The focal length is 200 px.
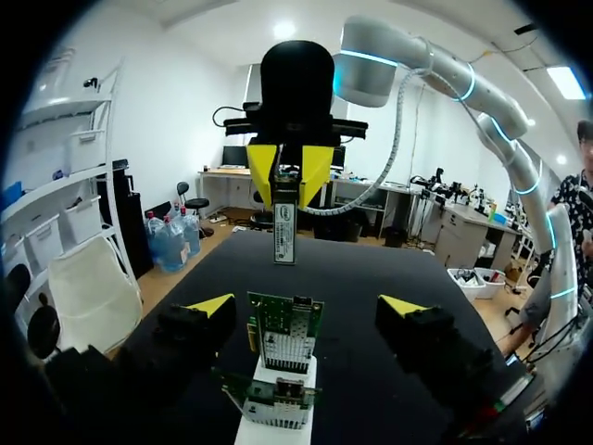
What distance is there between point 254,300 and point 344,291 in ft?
0.894

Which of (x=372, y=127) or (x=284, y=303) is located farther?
(x=372, y=127)

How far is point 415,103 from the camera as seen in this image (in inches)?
88.20

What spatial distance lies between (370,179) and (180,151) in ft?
8.636

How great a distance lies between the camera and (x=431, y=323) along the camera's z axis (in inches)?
2.50

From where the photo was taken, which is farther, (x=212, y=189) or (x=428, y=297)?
(x=212, y=189)

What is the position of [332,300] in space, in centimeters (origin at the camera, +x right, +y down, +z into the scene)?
(5.2, 14.5, 36.0)

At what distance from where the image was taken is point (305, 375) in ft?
0.618

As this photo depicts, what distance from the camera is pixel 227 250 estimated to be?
497mm

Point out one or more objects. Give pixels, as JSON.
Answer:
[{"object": "optical module", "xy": [284, 225]}]

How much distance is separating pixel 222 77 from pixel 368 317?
3.428 m

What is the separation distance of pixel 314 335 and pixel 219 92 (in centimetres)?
329.9

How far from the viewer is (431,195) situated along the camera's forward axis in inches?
75.44

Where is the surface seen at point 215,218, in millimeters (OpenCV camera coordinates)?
(-1351, -124, 2710)

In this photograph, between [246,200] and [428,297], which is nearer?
[428,297]

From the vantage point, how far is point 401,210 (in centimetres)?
256.5

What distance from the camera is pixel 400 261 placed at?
0.523m

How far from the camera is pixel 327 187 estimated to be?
2419 mm
